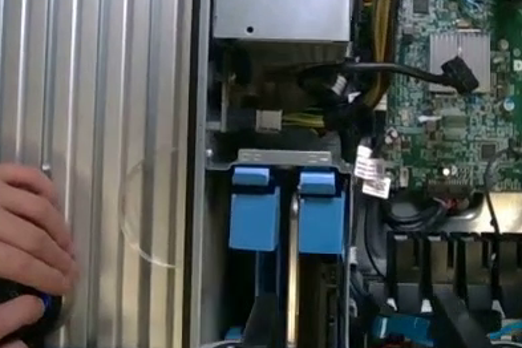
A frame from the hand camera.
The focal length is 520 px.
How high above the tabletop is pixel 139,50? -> About 0.0cm
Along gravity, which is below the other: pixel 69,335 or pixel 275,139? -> Pixel 69,335
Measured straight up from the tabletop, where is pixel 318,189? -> About 16.4cm
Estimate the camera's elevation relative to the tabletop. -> About 40.7cm
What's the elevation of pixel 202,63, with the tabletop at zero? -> About 17.3cm
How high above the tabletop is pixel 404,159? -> About 1.9cm
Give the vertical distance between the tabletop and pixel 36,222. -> About 3.4cm
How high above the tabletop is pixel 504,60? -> About 1.8cm
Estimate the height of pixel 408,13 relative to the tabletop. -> About 1.9cm
